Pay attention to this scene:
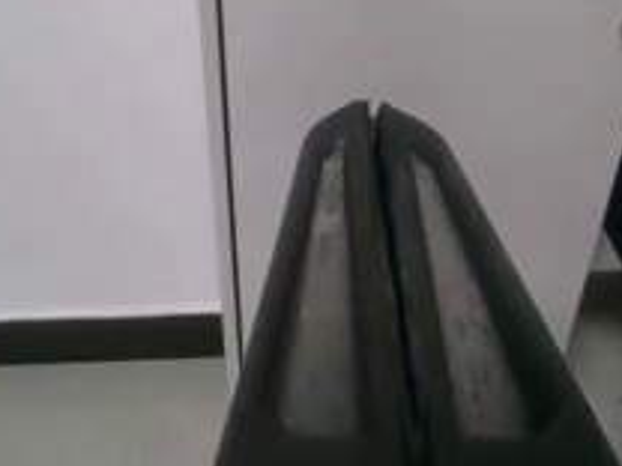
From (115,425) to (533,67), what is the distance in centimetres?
64.9

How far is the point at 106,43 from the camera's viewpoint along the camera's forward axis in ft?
2.554

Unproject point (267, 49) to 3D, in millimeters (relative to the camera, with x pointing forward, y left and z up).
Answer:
(478, 22, 91)

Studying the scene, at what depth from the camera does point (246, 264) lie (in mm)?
583

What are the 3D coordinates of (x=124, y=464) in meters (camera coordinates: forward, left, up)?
(0.972, 0.185, -0.226)

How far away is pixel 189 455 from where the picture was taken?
3.212 ft

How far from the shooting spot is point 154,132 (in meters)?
0.850

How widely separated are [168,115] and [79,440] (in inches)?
14.19

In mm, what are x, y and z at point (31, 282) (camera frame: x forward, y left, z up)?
(975, 279, -48)

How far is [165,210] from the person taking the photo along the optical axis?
0.918 meters

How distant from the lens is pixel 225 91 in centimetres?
49.2

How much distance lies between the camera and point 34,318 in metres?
1.010

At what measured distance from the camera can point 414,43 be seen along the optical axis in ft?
1.599

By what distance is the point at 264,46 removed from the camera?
0.476 m
